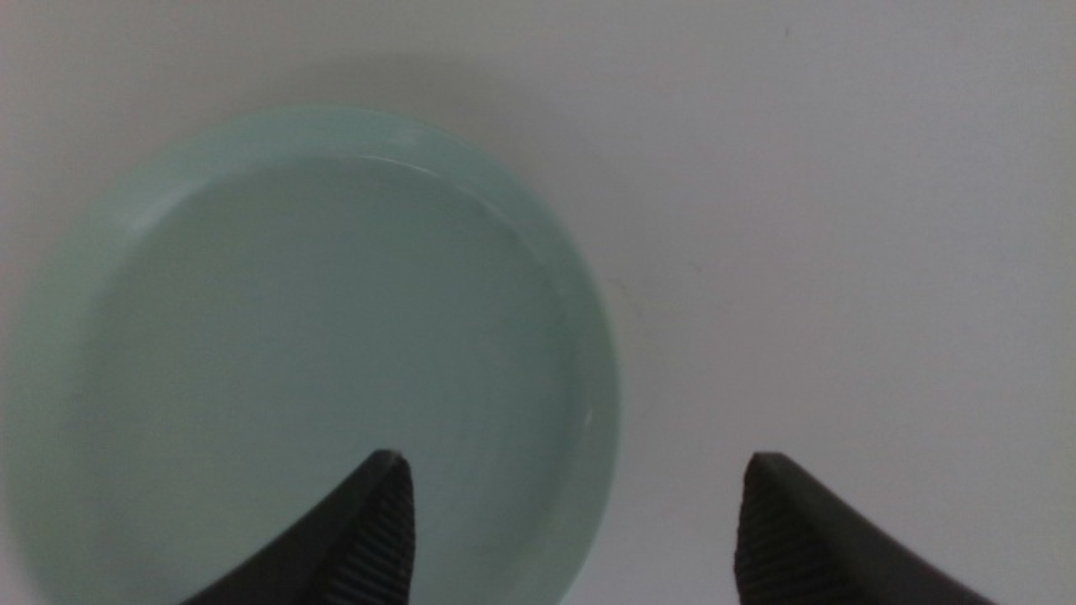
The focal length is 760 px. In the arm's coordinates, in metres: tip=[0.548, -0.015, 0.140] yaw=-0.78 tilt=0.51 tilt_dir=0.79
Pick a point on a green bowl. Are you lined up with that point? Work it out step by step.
Green bowl: at (311, 352)
Going straight down, the gripper lands at: (556, 471)
Error right in the image ≈ -0.080 m
Error up in the image ≈ 0.038 m
Image right, in the arm's axes = (cos(yaw), sin(yaw)) = (cos(-0.78), sin(-0.78)) = (0.711, -0.703)
Image up, in the arm's axes = (-sin(yaw), cos(yaw)) = (0.703, 0.711)
Move = error right × image right + error up × image up = -0.080 × (0.711, -0.703) + 0.038 × (0.703, 0.711) = (-0.030, 0.083) m
Goal = tip + move = (0.548, -0.015) + (-0.030, 0.083) = (0.518, 0.068) m
Distance to move = √((-0.030)² + 0.083²) = 0.088 m
Lined up (within 0.02 m)? 0.088 ≥ 0.02, so no
